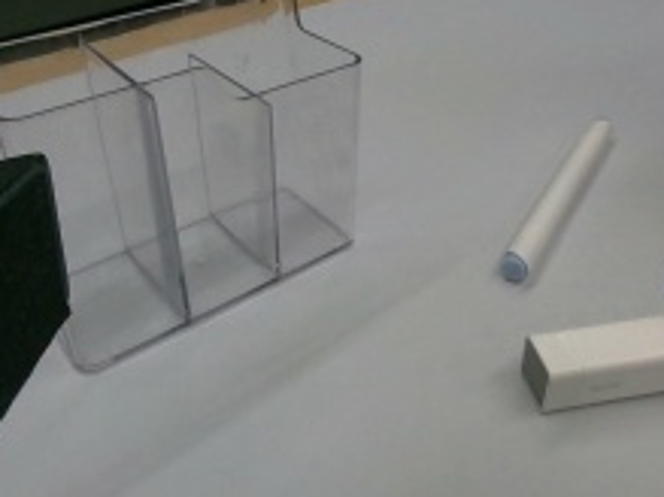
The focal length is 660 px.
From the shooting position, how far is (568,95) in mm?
411

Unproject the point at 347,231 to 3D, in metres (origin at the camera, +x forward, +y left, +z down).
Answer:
(0.286, -0.006, -0.007)

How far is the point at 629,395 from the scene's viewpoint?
225 millimetres

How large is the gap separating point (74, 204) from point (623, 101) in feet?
1.119

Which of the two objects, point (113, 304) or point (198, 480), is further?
point (113, 304)

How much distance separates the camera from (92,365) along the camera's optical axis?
23.6 cm

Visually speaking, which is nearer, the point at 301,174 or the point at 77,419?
the point at 77,419

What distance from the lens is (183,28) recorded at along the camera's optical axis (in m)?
0.253

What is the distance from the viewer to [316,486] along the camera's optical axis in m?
0.204

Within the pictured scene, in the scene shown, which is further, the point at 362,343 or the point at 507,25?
the point at 507,25

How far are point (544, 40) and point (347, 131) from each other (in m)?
0.298

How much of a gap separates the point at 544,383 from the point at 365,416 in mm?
60

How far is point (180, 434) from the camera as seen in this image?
0.218 meters

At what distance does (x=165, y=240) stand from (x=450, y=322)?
0.112 metres

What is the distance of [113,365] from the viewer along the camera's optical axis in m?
0.241

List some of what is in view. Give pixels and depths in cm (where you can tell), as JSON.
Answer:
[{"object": "white rectangular eraser", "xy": [623, 362], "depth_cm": 21.6}, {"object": "clear plastic organiser", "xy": [171, 159]}, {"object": "white marker", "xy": [562, 201], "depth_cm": 30.4}]

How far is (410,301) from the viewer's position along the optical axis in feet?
0.879

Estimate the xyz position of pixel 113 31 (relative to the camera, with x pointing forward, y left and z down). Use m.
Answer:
(0.236, 0.080, -0.080)
